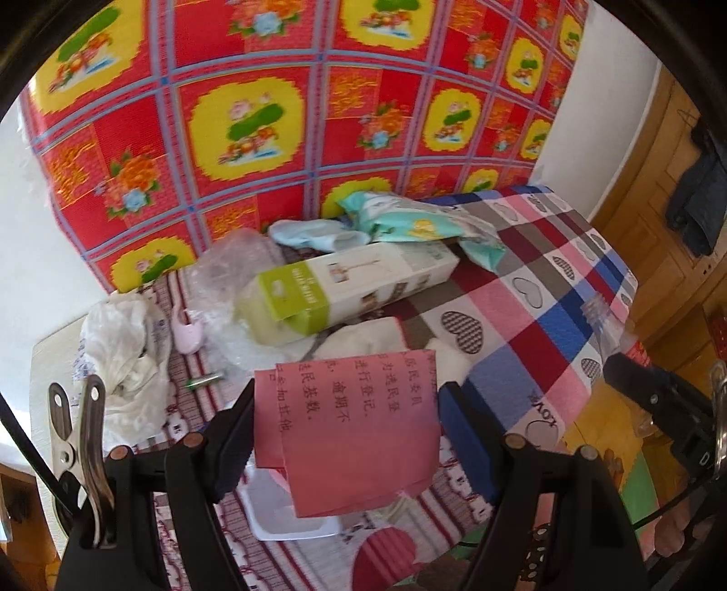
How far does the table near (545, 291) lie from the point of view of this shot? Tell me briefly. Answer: Close to 14.0 inches.
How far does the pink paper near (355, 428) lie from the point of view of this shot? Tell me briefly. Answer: Close to 3.9 inches.
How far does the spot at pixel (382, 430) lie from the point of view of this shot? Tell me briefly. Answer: Close to 3.9 inches.
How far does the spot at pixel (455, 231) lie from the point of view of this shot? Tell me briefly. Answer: Close to 10.4 inches.
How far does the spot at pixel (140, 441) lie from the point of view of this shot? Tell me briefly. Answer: Close to 6.7 inches.
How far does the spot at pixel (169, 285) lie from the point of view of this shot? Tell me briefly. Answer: Close to 11.0 inches.
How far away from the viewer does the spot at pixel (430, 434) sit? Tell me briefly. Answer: The camera is 4.1 inches from the spot at pixel (430, 434).
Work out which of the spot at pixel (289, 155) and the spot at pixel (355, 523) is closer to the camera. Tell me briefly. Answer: The spot at pixel (355, 523), it seems.
